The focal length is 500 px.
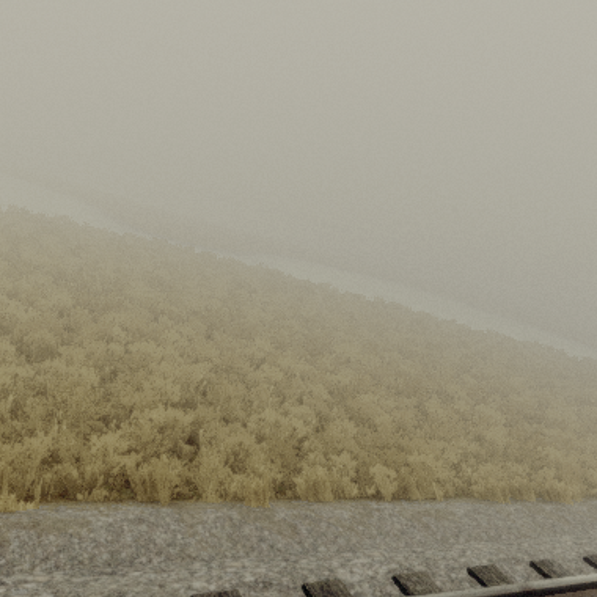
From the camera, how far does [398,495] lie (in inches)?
309

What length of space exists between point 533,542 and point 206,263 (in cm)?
2167

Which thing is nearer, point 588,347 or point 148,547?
point 148,547

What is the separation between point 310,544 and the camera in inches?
216

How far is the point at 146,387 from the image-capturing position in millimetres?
8080

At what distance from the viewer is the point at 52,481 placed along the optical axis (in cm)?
544

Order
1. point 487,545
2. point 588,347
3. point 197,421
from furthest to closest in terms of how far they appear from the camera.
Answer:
1. point 588,347
2. point 197,421
3. point 487,545

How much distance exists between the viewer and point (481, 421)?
1233 centimetres

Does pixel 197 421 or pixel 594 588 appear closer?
pixel 594 588

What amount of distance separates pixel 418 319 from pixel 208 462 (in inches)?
815

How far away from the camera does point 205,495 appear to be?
5.90m

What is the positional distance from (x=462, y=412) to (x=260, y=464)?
7213 mm

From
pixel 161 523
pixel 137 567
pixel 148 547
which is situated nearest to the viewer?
pixel 137 567

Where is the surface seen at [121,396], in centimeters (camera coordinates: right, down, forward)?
(-280, 156, 763)

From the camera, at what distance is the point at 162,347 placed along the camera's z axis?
10.2 metres

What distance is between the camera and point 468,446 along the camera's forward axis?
10669mm

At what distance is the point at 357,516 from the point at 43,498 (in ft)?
12.3

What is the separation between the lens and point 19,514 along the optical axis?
447cm

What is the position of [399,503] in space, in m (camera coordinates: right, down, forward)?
(1.39, 2.91, 7.36)

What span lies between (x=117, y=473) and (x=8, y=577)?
2.26 m

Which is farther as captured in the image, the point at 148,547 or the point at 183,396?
the point at 183,396
